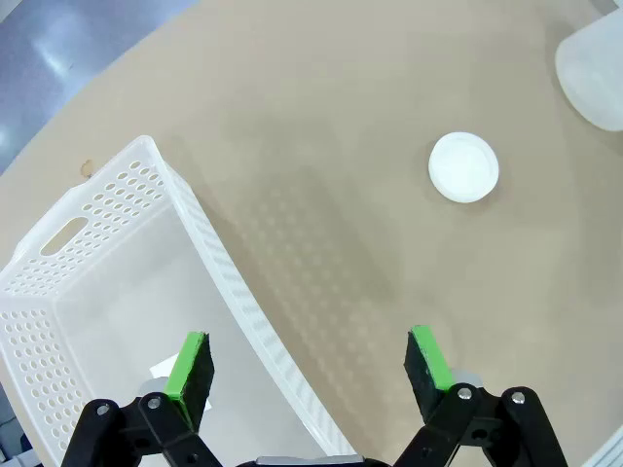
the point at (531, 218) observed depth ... 24.4 cm
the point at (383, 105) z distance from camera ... 26.9 cm
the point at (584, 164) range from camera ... 24.3 cm
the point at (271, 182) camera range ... 27.0 cm
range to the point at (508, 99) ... 25.8 cm
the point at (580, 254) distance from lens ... 23.5 cm
